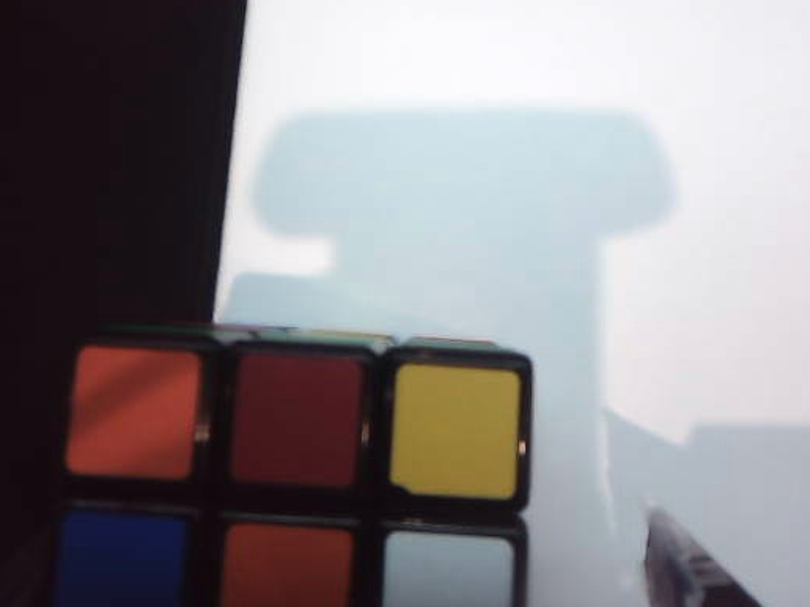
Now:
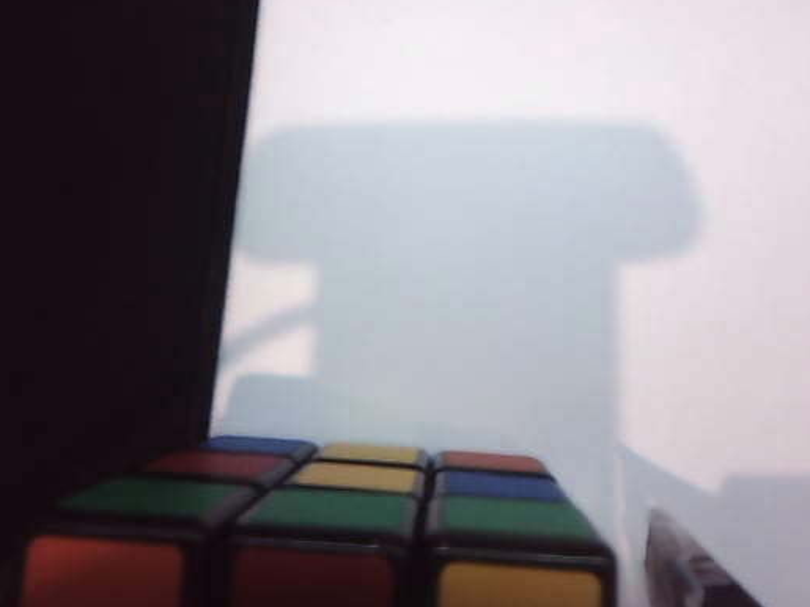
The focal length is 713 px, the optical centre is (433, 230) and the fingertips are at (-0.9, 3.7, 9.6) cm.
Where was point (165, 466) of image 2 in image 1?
[181, 324]
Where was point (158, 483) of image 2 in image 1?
[175, 329]
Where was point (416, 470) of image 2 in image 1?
[387, 338]
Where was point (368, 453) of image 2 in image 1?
[349, 330]
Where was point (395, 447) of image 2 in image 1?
[372, 330]
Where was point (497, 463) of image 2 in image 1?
[459, 341]
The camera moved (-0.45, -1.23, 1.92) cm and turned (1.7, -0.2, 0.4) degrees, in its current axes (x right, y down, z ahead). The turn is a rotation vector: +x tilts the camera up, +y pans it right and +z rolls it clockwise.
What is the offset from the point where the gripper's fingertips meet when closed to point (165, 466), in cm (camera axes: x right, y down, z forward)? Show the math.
Match in image 1: (181, 324)
Lens distortion: small
Without the rotation = (181, 324) rotated by (-1.7, 0.2, -0.4) degrees = (183, 347)
Parallax in y = 347 − 466 = -119 px
Pixels from centre = 347 − 230 = 117 px
Depth = (focal length × move down − pixels from centre × move ahead) / parallax = (713 × (-1.23) − 117 × 1.92) / (-119) = (-876.99 − 224.64) / (-119) = -1101.63 / (-119) = 9.3 cm
Right of the camera = (x − centre x) × depth / focal length = (165 − 433) × 9.3 / 713 = -3.5 cm
Down from the camera = (y − centre y) × depth / focal length = (466 − 230) × 9.3 / 713 = 3.1 cm
From the fingertips = (right, down, depth) − fingertips = (-3.5, 3.1, 9.3) − (-0.9, 3.7, 9.6) = (-2.6, -0.6, -0.3) cm
Between the fingers? maybe
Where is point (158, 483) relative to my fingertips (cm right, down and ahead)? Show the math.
Match in image 1: (175, 329)
Lens distortion: small
Without the rotation = (175, 329) rotated by (-1.7, 0.2, -0.4) degrees = (177, 352)
Parallax in y = 352 − 483 = -131 px
Pixels from centre = 352 − 230 = 122 px
Depth = (focal length × move down − pixels from centre × move ahead) / parallax = (713 × (-1.23) − 122 × 1.92) / (-131) = (-876.99 − 234.24) / (-131) = -1111.23 / (-131) = 8.5 cm
Right of the camera = (x − centre x) × depth / focal length = (158 − 433) × 8.5 / 713 = -3.3 cm
Down from the camera = (y − centre y) × depth / focal length = (483 − 230) × 8.5 / 713 = 3.0 cm
From the fingertips = (right, down, depth) − fingertips = (-3.3, 3.0, 8.5) − (-0.9, 3.7, 9.6) = (-2.4, -0.7, -1.1) cm
Between the fingers? maybe
